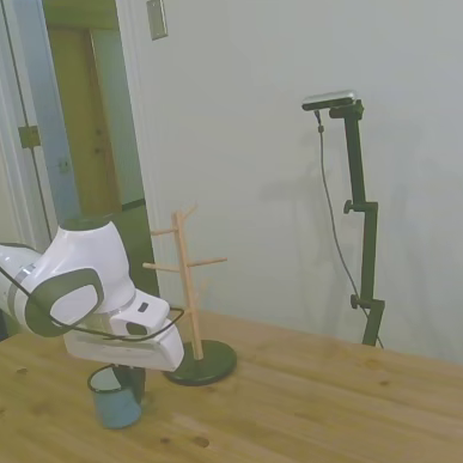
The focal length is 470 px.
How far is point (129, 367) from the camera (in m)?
0.762
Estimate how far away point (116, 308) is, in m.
0.675
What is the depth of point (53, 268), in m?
0.605
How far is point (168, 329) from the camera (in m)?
0.701
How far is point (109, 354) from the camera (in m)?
0.752
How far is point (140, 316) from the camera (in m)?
0.682
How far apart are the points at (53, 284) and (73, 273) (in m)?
0.031
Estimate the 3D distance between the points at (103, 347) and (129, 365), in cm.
5.3
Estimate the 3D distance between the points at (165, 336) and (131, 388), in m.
0.157
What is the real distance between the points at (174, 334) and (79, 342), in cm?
16.7
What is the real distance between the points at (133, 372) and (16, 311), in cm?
24.3
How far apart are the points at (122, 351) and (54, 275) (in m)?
0.202
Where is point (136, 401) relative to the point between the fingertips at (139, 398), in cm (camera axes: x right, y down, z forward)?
-0.3, 0.0, -1.2
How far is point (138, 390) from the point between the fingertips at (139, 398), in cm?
3.7
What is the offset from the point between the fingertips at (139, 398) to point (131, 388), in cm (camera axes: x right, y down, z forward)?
-1.2, -2.7, -2.5
